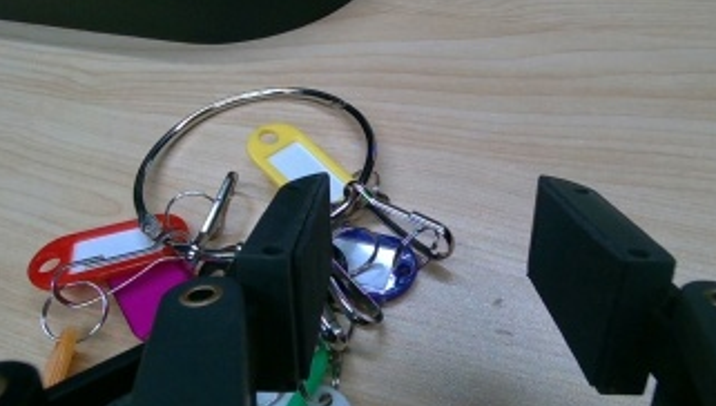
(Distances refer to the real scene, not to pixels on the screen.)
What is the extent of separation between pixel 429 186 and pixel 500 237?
31 mm

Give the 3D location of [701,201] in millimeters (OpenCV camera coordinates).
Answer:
(111, 0, 148)

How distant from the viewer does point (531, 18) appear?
21.5 centimetres

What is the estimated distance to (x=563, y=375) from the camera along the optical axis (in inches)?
4.90

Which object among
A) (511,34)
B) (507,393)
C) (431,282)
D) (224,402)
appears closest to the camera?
(224,402)

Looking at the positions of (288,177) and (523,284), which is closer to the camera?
(523,284)

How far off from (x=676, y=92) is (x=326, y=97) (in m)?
0.14

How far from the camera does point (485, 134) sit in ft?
0.58

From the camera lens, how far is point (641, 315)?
0.07 m

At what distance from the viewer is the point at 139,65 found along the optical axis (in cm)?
23.1

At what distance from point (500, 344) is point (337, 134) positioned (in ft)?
0.32

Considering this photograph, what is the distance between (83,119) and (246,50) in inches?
2.96

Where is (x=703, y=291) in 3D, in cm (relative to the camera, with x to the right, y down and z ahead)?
(5.0, 1.3, 6.7)

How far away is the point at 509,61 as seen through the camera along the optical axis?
7.87 inches

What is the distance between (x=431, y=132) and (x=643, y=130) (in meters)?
0.08

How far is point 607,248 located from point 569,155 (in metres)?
0.10

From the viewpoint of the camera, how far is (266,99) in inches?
8.05

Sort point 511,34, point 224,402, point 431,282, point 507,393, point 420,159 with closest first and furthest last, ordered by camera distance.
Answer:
1. point 224,402
2. point 507,393
3. point 431,282
4. point 420,159
5. point 511,34

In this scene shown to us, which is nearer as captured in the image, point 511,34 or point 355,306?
point 355,306

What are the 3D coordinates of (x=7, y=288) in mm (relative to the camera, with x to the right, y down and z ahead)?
(-113, 28, 166)

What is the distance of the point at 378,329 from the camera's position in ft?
0.46

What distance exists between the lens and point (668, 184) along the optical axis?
6.06 inches

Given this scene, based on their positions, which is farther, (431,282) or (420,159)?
(420,159)
